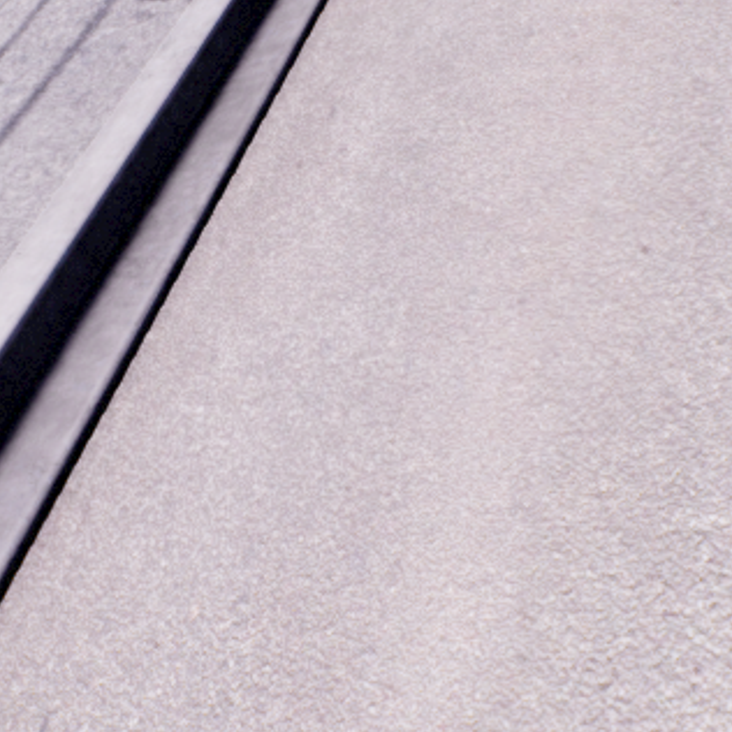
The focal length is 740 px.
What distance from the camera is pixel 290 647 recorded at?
6.63ft

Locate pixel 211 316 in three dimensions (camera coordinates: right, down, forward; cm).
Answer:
(-61, -20, 283)

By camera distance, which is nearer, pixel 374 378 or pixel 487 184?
pixel 374 378

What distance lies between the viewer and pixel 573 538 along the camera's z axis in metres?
1.98

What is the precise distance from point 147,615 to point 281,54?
2.80m

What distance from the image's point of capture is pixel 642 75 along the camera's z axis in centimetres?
283

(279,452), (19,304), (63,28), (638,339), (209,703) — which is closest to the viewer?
(209,703)

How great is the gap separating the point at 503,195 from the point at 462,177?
0.66ft

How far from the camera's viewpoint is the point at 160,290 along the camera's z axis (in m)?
2.94

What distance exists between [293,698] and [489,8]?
9.74ft

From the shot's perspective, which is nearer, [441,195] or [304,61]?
[441,195]

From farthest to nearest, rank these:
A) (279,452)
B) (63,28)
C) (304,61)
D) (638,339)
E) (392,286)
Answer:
(63,28), (304,61), (392,286), (279,452), (638,339)

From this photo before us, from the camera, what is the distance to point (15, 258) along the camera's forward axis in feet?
9.90

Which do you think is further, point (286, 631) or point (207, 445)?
point (207, 445)

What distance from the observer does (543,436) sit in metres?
2.15

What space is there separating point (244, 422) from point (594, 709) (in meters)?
1.23

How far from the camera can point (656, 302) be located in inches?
89.7

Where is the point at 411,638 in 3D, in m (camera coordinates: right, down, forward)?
(0.09, 0.64, 1.95)

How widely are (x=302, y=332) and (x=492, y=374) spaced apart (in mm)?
684

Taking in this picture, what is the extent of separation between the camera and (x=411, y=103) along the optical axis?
3.19m

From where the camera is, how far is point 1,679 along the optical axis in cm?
221

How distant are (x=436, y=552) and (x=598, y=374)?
661 millimetres

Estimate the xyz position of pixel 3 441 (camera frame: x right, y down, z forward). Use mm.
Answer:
(-1391, 291, 2695)
